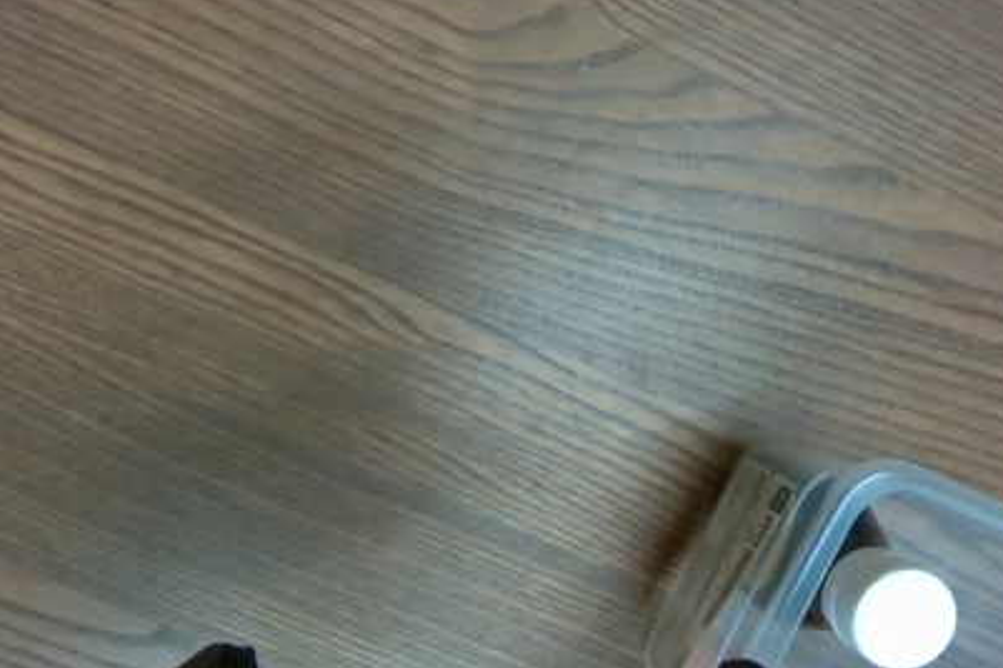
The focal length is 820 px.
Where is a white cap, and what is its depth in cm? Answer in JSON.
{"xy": [886, 599], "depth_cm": 22.1}
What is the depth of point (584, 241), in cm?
31.5
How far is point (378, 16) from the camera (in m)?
0.30
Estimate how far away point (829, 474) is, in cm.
33.6
